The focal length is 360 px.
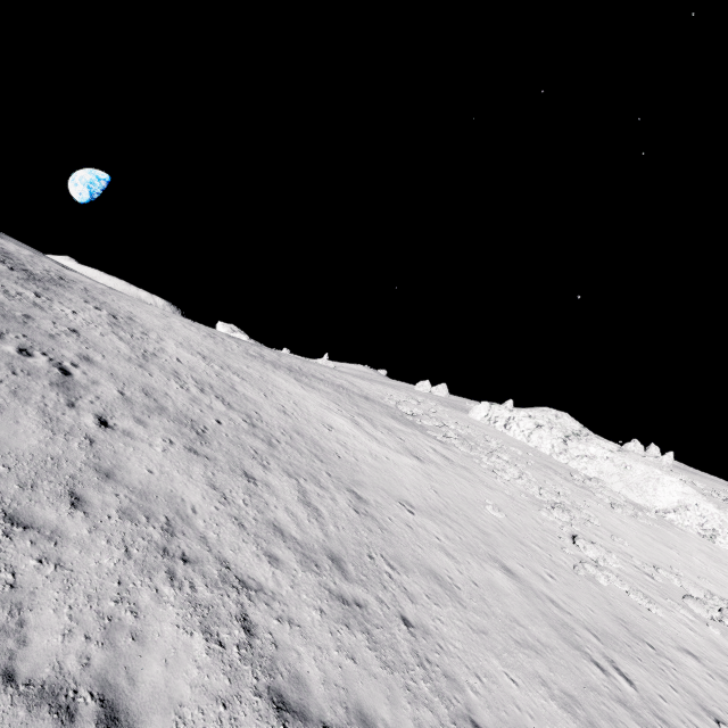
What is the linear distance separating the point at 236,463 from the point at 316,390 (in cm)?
1602

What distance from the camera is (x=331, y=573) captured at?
9.16 meters

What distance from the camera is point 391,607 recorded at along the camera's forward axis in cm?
916

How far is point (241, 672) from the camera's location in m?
5.79

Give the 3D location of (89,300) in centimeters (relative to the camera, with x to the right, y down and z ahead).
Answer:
(-1679, -386, 2225)

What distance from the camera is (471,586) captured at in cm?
1204

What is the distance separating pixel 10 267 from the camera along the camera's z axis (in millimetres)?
20469

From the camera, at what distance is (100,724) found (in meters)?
4.34

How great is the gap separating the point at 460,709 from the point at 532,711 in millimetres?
2406

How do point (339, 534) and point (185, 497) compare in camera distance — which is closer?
point (185, 497)

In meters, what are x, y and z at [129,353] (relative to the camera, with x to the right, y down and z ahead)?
(-10.41, -0.48, 16.12)

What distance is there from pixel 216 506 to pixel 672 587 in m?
23.9

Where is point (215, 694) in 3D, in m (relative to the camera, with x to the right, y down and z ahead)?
(-2.16, 4.82, 5.31)

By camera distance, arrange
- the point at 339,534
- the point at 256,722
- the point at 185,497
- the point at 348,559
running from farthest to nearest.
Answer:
the point at 339,534 → the point at 348,559 → the point at 185,497 → the point at 256,722

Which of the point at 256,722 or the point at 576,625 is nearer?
the point at 256,722

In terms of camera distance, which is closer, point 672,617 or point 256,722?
point 256,722

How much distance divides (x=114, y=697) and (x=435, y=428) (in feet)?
91.3

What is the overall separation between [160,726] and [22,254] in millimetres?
37426

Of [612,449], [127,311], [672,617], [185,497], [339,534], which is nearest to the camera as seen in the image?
[185,497]

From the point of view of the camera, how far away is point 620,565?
753 inches

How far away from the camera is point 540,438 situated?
36156 millimetres

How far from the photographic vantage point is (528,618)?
11930mm

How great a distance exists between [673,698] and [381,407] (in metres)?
22.1
